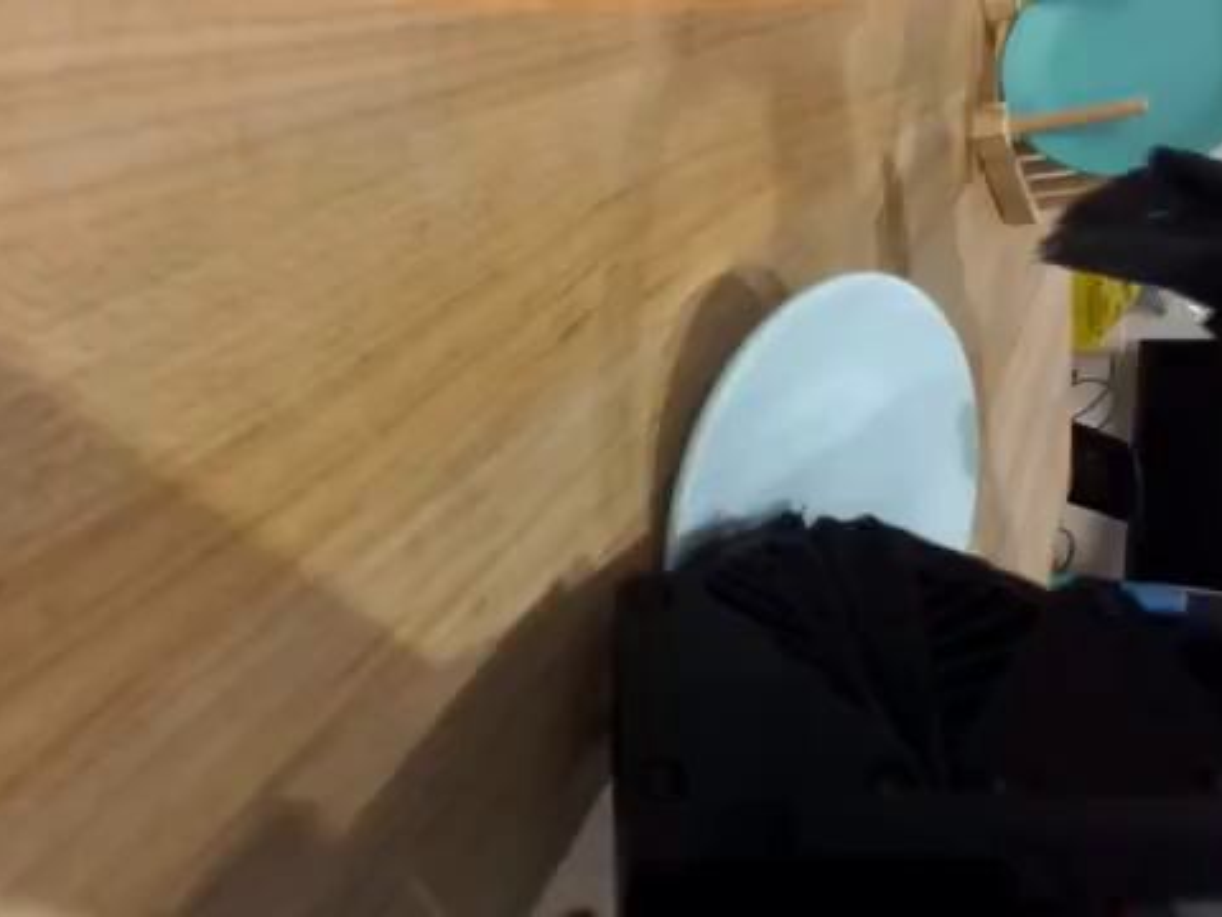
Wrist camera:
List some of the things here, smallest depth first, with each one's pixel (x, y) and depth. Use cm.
wooden dish rack: [1024, 184]; 48.7 cm
yellow object: [1098, 301]; 195.4 cm

